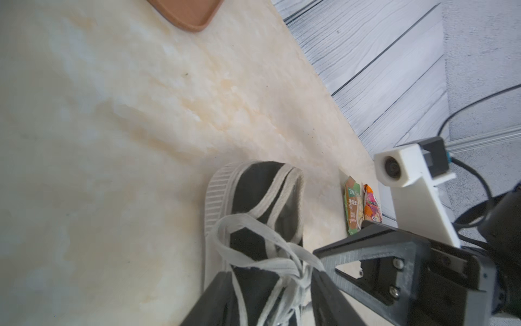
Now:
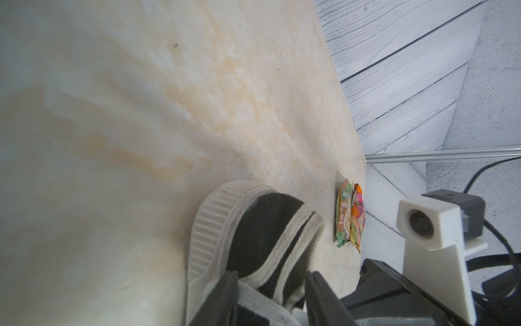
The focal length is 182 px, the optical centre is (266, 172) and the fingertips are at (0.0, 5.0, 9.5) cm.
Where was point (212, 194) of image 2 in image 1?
[218, 170]
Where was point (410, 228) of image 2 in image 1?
[387, 175]
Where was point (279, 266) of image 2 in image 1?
[270, 206]
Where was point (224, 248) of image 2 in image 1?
[229, 199]
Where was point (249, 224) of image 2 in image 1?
[246, 181]
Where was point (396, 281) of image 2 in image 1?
[385, 226]
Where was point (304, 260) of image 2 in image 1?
[293, 207]
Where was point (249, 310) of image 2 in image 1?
[248, 229]
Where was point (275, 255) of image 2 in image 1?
[267, 199]
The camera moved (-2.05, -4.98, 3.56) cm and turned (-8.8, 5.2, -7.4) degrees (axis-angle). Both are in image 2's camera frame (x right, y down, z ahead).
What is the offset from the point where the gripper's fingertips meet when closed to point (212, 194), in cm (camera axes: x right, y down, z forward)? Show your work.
Same point in image 1: (218, 170)
Lens distortion: small
Without the rotation = (218, 170) rotated by (8.8, -5.2, 7.4) degrees = (201, 134)
Parallax in y = 134 − 194 = -60 px
Pixels from centre = 134 − 172 = -38 px
Depth = (focal length × move down − pixels from centre × move ahead) / parallax = (182 × (-4.98) − (-38) × 3.56) / (-60) = (-906.36 − (-135.28)) / (-60) = -771.08 / (-60) = 12.9 cm
Right of the camera = (x − centre x) × depth / focal length = (212 − 266) × 12.9 / 182 = -3.8 cm
Down from the camera = (y − centre y) × depth / focal length = (194 − 172) × 12.9 / 182 = 1.6 cm
Offset = (right, down, depth) − fingertips = (-3.8, 1.6, 12.9) − (0.0, 5.0, 9.5) = (-3.8, -3.4, 3.4) cm
Would the fingertips close on that exact spot? no
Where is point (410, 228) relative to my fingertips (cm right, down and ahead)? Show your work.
Same point in image 1: (387, 175)
Lens distortion: small
Without the rotation = (387, 175) rotated by (8.8, -5.2, 7.4) degrees = (365, 161)
Parallax in y = 161 − 228 = -67 px
Pixels from centre = 161 − 172 = -11 px
Depth = (focal length × move down − pixels from centre × move ahead) / parallax = (182 × (-4.98) − (-11) × 3.56) / (-67) = (-906.36 − (-39.16)) / (-67) = -867.2 / (-67) = 12.9 cm
Right of the camera ≈ 10.1 cm
Down from the camera ≈ 3.6 cm
Offset = (right, down, depth) − fingertips = (10.1, 3.6, 12.9) − (0.0, 5.0, 9.5) = (10.1, -1.4, 3.4) cm
Would the fingertips close on that exact spot? no
